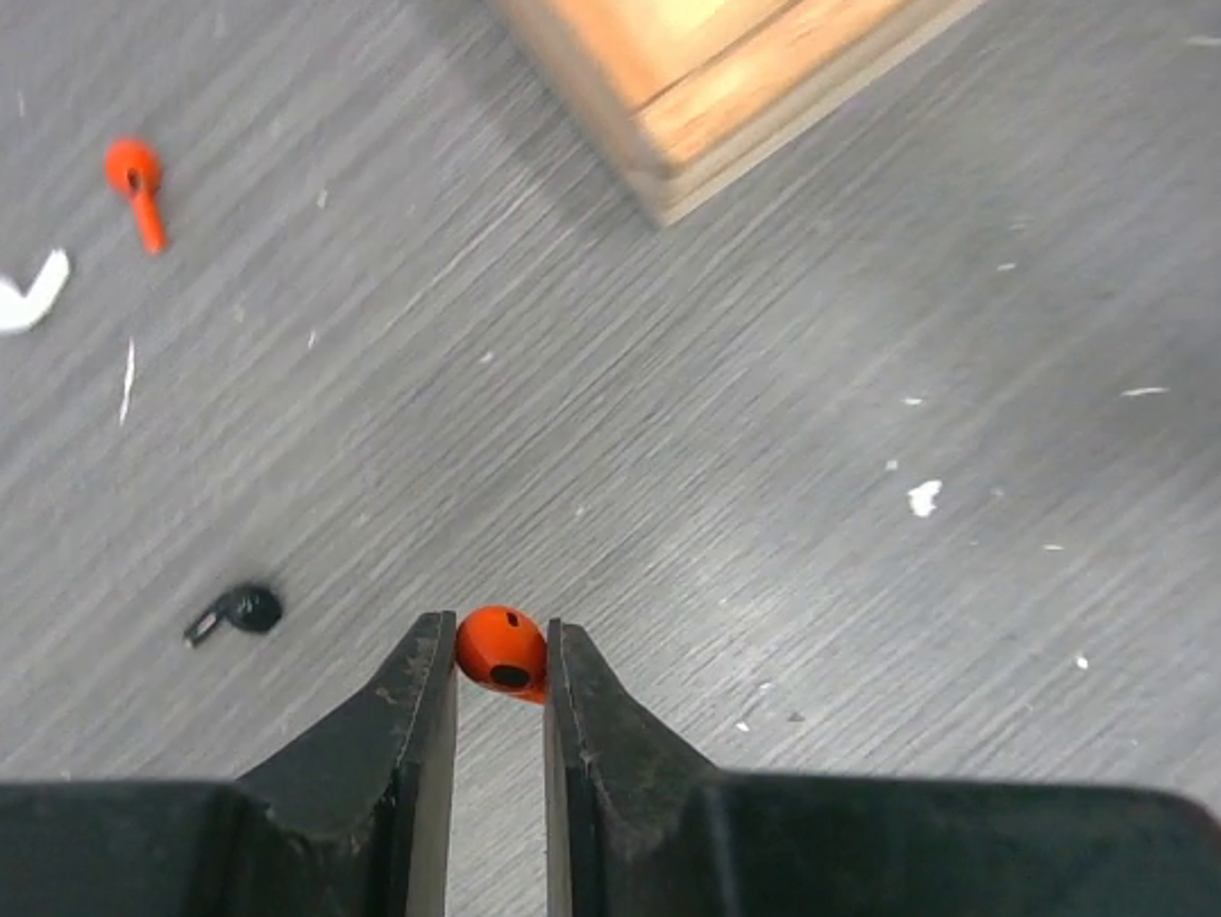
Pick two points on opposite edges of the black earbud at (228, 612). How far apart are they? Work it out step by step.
Actual size ≈ 2.7 cm
Opposite edges: (199, 618), (282, 603)
Size in the image = sqrt((282 - 199)^2 + (618 - 603)^2) = 84 px
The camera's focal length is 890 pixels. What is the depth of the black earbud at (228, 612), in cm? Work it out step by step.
Distance from the camera = focal length * actual size / size in the image = 890 * 2.7 / 84 = 28.6 cm
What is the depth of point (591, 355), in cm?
25.9
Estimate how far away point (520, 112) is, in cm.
26.0
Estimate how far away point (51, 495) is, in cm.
28.0
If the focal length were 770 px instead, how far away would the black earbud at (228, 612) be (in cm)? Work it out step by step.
Distance from the camera = focal length * actual size / size in the image = 770 * 2.7 / 84 = 24.8 cm
